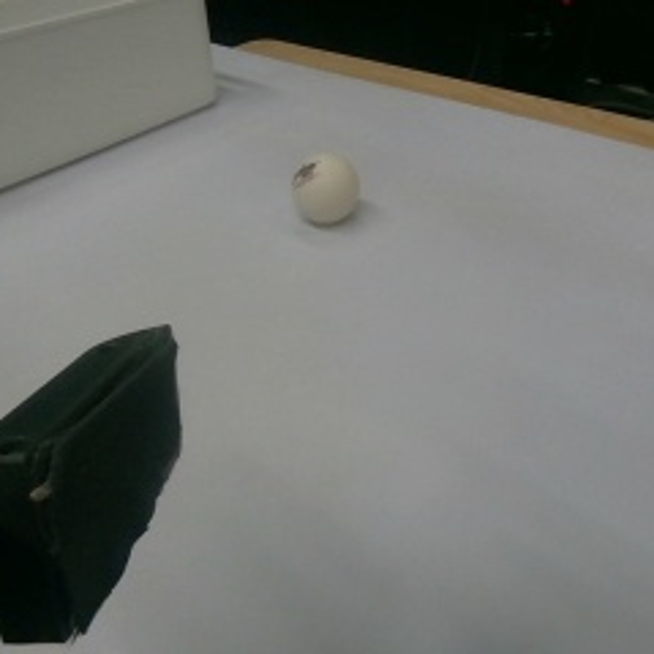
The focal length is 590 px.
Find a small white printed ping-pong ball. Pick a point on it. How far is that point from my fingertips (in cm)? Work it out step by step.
Where the fingertips would meet: at (413, 361), depth ≈ 11.2 cm
Small white printed ping-pong ball: at (325, 183), depth ≈ 33.3 cm
Forward = object depth − fingertip depth = 33.3 − 11.2 = 22.1 cm
Right of the fingertips ≈ -3.2 cm
Down from the fingertips ≈ -8.6 cm
Distance = √(forward² + right² + down²) = √(22.1² + (-3.2)² + (-8.6)²) = 23.9 cm
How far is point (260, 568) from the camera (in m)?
0.202
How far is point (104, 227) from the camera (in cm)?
36.8
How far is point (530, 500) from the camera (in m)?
0.218
